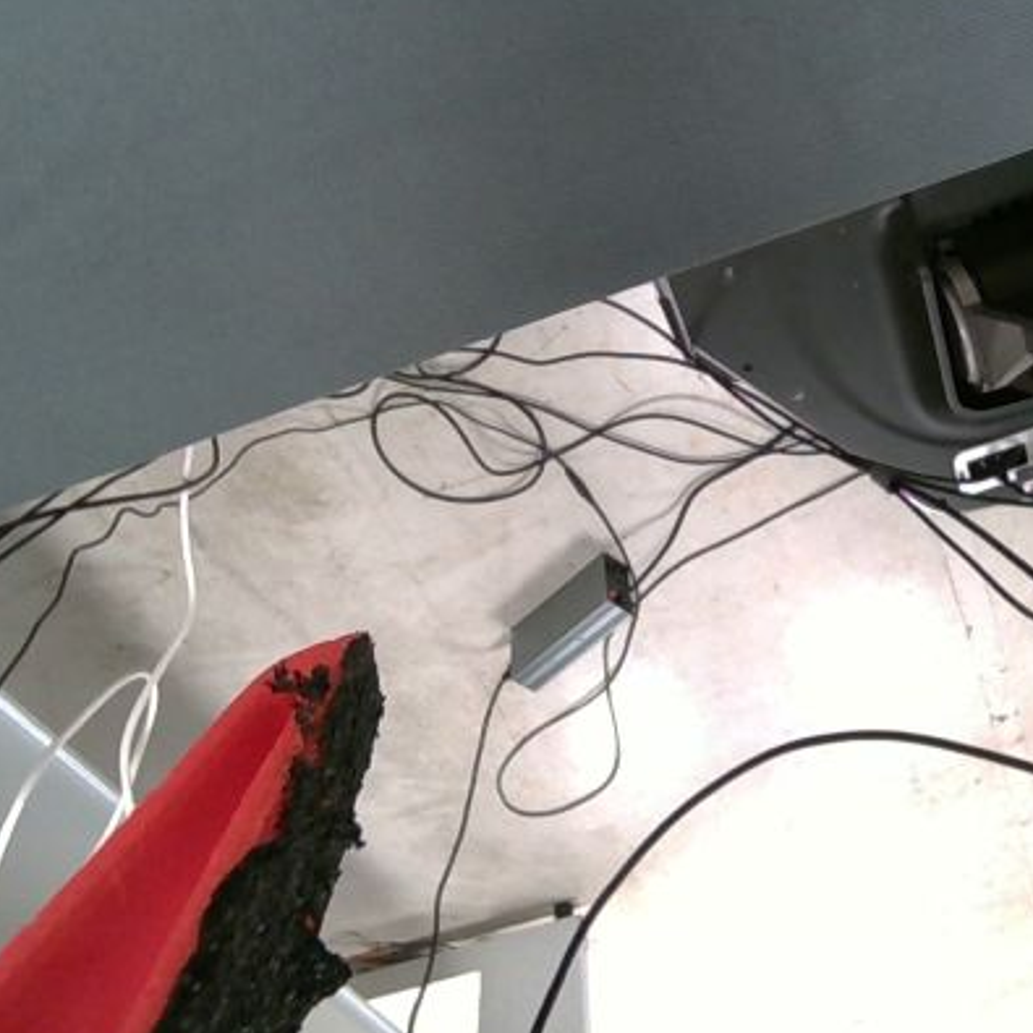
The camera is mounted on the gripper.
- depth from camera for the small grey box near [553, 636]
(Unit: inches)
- Somewhere near 61.3 in.
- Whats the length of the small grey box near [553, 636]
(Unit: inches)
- 9.5 in, roughly.
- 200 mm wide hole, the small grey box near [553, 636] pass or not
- yep
